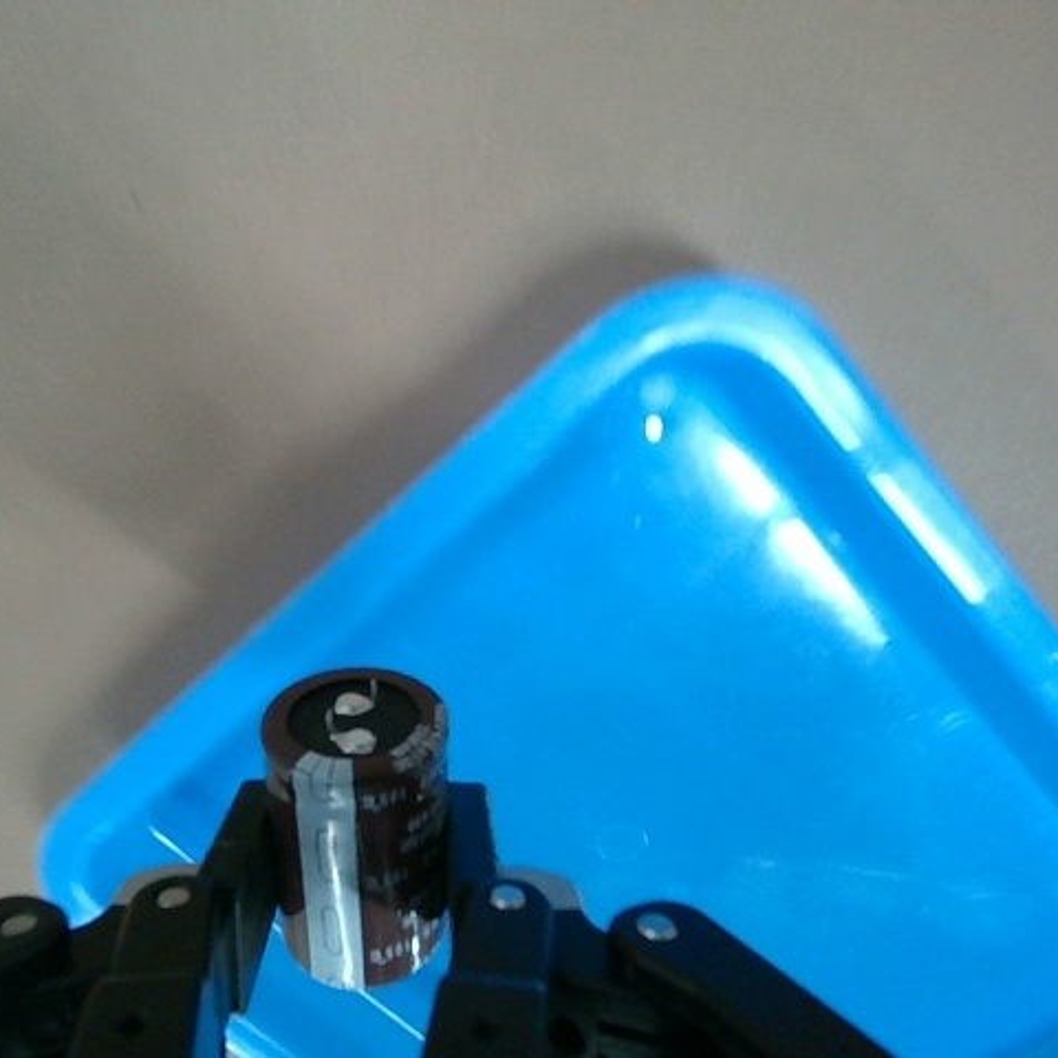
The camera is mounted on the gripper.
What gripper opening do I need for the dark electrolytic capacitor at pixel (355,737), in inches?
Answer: 1.1 inches or so.
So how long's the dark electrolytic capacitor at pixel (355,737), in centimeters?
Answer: Probably 5.2 centimeters.
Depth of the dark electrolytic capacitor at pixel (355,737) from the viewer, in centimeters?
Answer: Around 13.9 centimeters.
